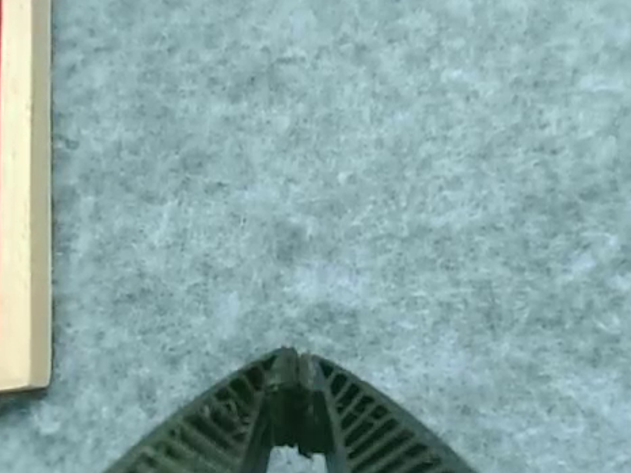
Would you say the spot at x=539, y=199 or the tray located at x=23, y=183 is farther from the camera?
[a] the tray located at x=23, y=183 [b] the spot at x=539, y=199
[a] the tray located at x=23, y=183
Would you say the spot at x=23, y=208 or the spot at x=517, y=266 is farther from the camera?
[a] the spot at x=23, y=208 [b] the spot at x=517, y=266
[a] the spot at x=23, y=208
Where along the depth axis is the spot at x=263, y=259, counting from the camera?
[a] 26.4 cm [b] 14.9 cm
[b] 14.9 cm
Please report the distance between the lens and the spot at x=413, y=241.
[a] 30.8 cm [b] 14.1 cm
[b] 14.1 cm
